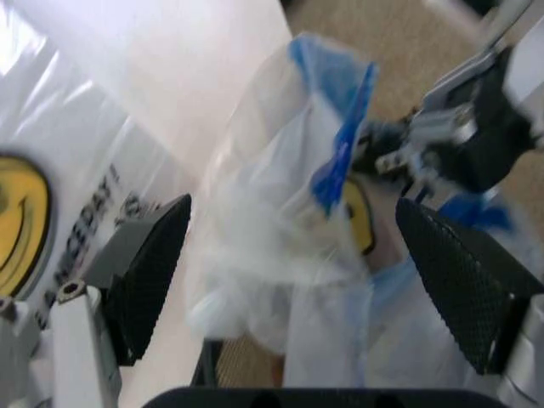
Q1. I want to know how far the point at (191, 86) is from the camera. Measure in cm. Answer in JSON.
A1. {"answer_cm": 43.3}

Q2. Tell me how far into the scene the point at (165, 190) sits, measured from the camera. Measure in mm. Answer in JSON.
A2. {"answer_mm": 376}

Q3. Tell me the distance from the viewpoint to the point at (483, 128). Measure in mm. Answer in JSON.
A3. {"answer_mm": 145}

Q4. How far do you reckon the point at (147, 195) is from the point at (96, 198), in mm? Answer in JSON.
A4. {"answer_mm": 59}

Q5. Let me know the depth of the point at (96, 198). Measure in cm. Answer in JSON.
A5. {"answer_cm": 32.0}

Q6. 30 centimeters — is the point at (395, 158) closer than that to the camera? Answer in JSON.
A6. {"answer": true}

